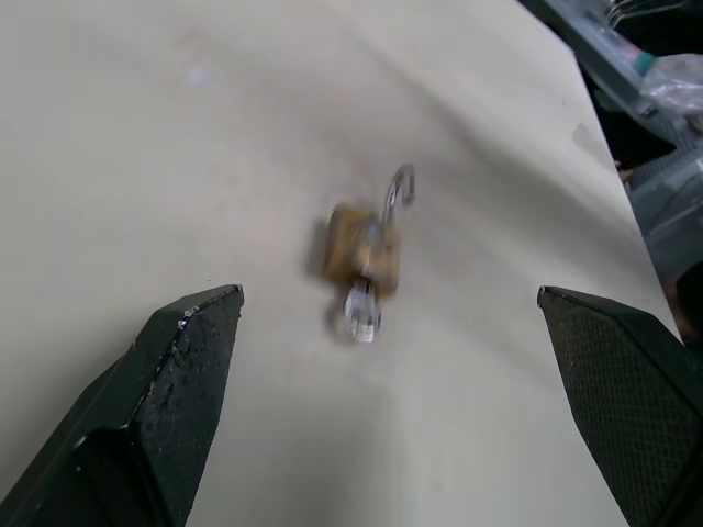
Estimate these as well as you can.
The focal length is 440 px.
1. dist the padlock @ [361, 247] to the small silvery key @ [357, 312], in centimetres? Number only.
1.8
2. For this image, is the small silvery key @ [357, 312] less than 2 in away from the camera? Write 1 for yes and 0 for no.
0
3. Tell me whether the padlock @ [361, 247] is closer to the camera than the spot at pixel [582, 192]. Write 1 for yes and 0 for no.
1
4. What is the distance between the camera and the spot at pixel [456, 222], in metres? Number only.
0.170
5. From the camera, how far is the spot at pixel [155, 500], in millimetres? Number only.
61
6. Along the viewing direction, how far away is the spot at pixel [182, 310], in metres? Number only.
0.076
